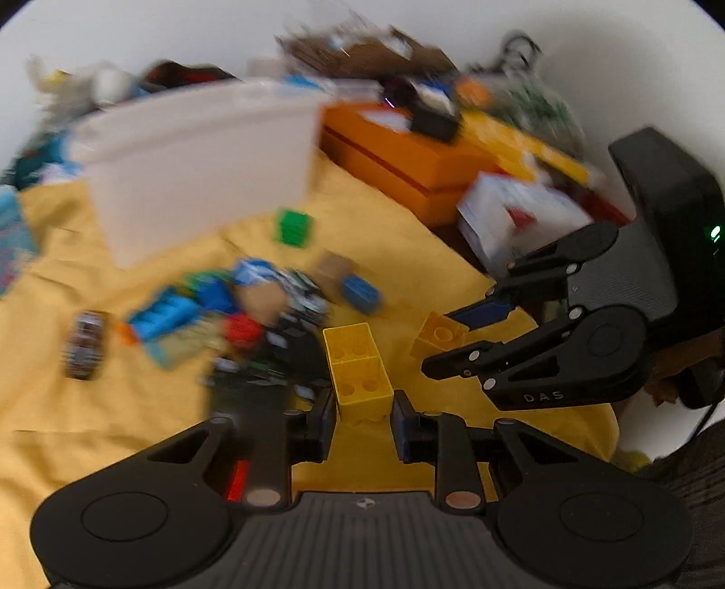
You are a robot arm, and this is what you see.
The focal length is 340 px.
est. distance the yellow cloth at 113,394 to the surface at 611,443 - 38.3 cm
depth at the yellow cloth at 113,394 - 18.3 cm
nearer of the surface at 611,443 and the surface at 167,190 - the surface at 611,443
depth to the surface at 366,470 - 18.5 cm
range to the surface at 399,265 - 31.5 cm
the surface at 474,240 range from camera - 36.7 cm
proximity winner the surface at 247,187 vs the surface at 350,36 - the surface at 247,187
